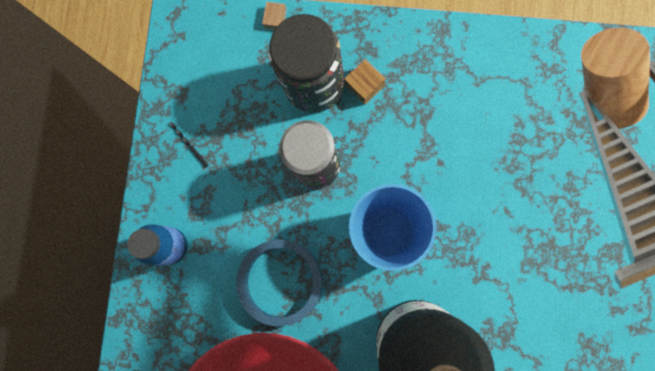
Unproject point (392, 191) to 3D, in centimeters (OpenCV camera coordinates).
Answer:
(6.5, 0.6, 68.8)

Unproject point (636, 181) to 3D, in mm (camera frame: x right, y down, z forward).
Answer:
(168, -2, 375)

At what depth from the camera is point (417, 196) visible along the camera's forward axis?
669 millimetres

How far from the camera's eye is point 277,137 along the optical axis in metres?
0.792

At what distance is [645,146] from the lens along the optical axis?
0.765m

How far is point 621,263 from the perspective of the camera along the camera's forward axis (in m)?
0.752

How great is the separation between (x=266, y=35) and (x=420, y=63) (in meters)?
0.185

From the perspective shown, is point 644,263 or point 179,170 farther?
point 179,170

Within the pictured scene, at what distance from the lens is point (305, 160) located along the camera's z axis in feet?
2.135

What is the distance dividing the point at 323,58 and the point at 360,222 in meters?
0.178

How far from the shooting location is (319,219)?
0.778 metres

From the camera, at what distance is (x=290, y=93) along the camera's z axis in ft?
2.365

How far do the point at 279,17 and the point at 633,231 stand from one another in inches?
20.84

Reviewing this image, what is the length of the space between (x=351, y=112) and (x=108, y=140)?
2.331 ft

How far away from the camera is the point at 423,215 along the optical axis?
69.3 centimetres
